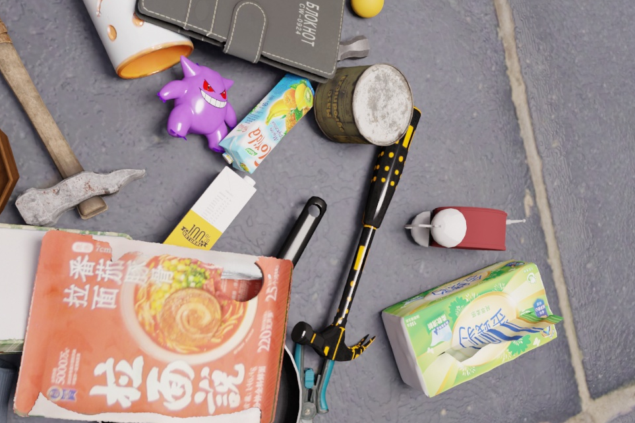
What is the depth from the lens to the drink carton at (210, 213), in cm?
65.0
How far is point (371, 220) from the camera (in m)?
0.70
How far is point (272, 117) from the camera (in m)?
0.65
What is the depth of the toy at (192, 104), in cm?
65.1
